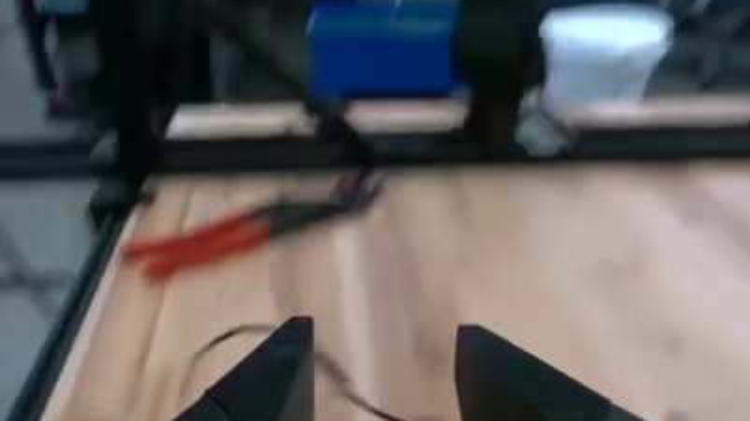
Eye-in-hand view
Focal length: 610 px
Tell me whether the pliers is left or right of the end effector.
Answer:
left
How far away along the pointing direction is the pliers from the gripper fingertips, in centimeters?
Answer:
38.8 cm
